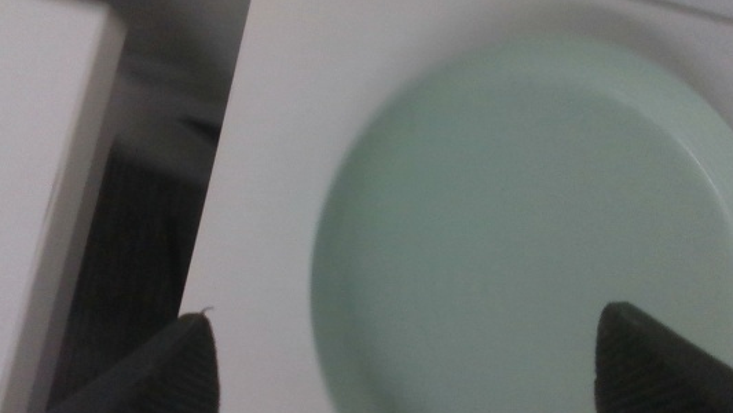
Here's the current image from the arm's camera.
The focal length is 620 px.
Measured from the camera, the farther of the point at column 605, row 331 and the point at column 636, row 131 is the point at column 636, row 131.
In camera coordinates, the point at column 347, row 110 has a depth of 25.9 centimeters.
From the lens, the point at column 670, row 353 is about 9.2 centimeters away.
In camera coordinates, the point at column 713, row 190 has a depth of 26.3 centimeters.
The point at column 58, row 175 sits 24.6 centimeters from the camera.
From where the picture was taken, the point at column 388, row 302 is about 25.3 centimeters away.
